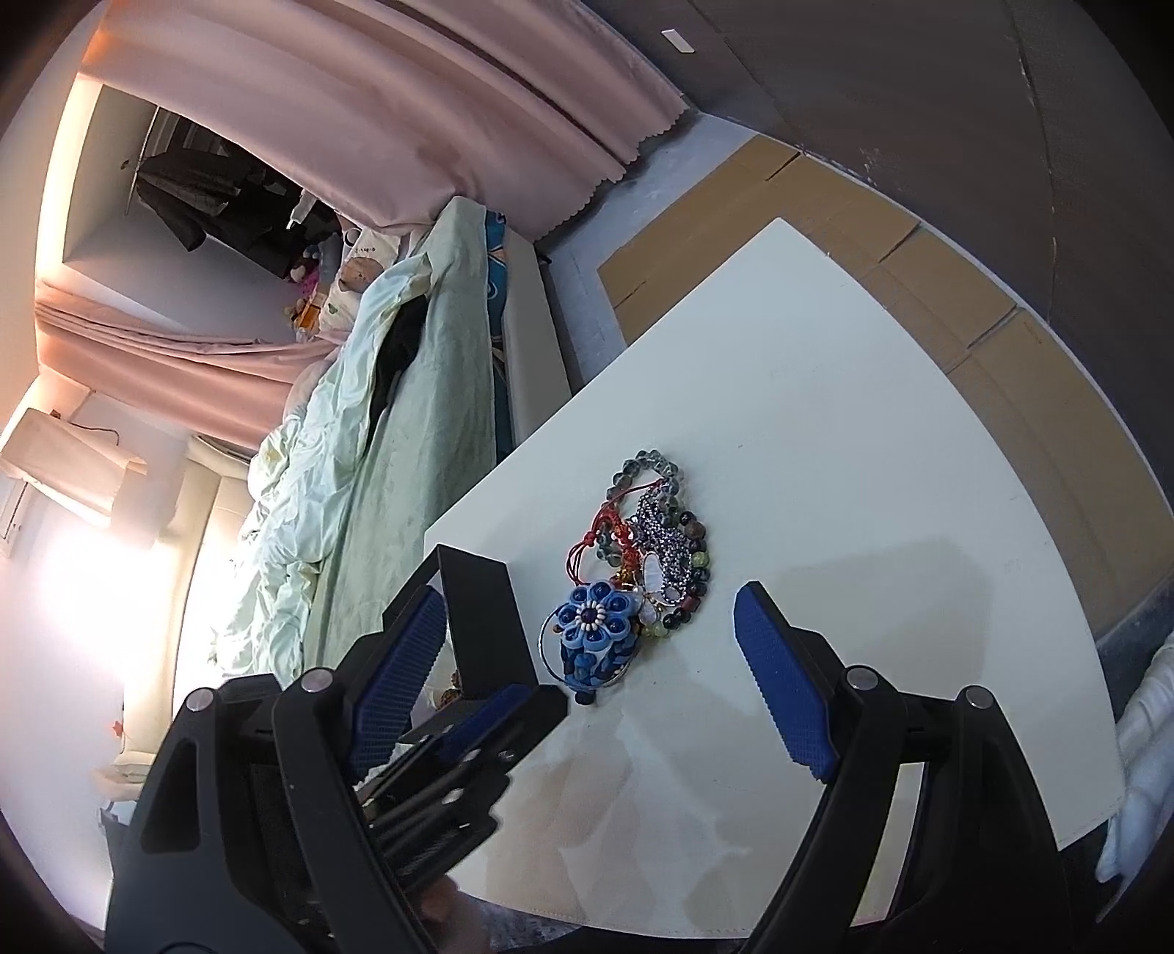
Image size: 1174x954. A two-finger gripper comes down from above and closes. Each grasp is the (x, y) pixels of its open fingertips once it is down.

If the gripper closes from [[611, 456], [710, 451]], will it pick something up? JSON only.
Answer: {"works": false, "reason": "slips"}

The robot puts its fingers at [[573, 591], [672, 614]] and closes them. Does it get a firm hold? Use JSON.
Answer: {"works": true}

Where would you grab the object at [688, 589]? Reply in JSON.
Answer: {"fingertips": [[590, 580], [632, 671]]}

